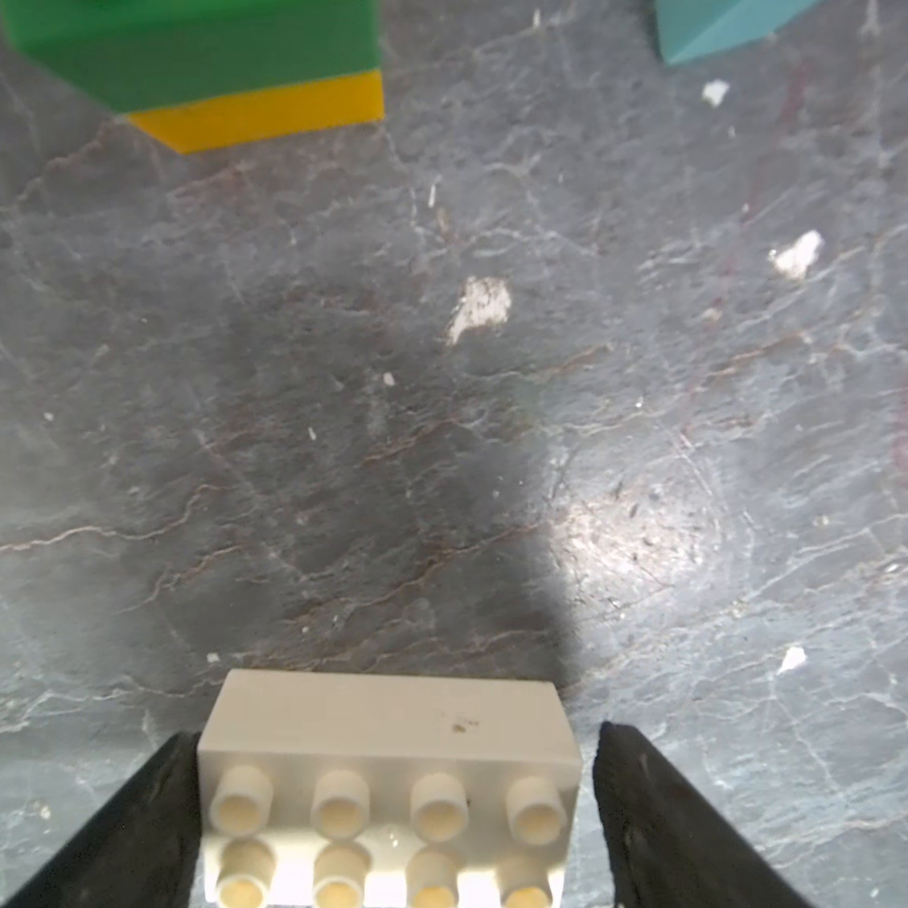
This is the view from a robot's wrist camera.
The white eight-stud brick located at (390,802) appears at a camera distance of 86 millimeters.
